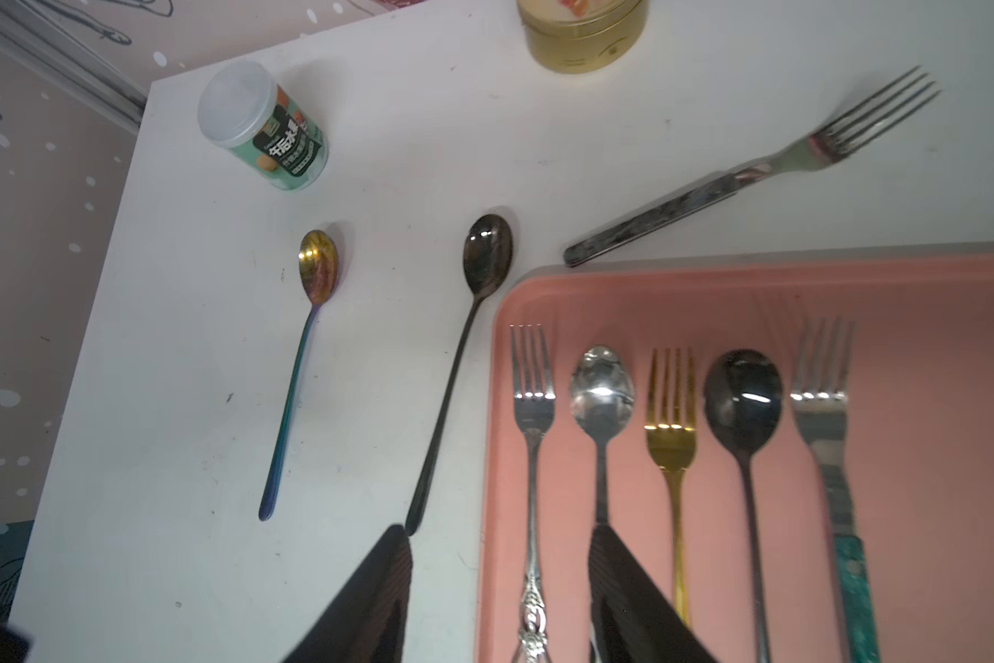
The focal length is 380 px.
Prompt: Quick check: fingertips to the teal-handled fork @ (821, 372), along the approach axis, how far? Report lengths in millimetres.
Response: 117 mm

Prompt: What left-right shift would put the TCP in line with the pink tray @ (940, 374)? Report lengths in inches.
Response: right: 9.1 in

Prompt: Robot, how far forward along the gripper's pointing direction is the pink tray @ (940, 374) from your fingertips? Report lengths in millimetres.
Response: 105 mm

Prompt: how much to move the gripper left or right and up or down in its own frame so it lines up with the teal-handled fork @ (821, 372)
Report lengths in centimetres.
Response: right: 18.0 cm / down: 2.5 cm

